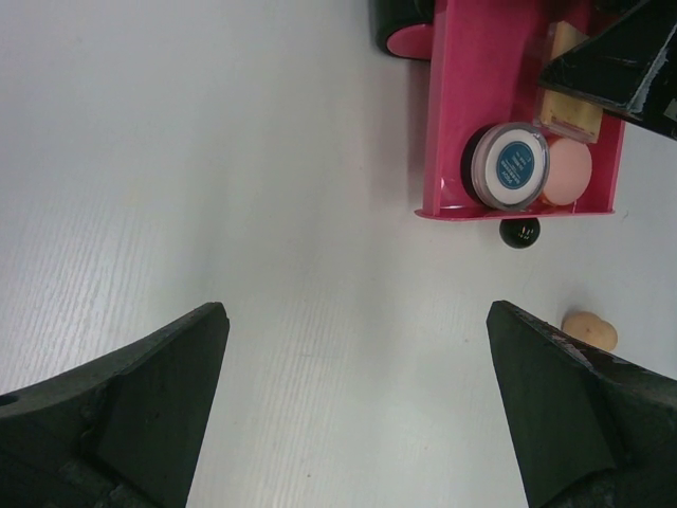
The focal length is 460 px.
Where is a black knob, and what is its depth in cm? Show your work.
Position in the image: (518, 230)
Endpoints: (501, 234), (539, 232)
Size in pixels = sqrt((539 - 501)**2 + (234 - 232)**2) = 38 px
Real size ~ 2.8 cm
Depth = focal length * real size / size in pixels = 460 * 2.8 / 38 = 33.9 cm
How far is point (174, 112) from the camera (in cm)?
30.4
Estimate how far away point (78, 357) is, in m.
0.278
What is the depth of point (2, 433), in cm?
5.6
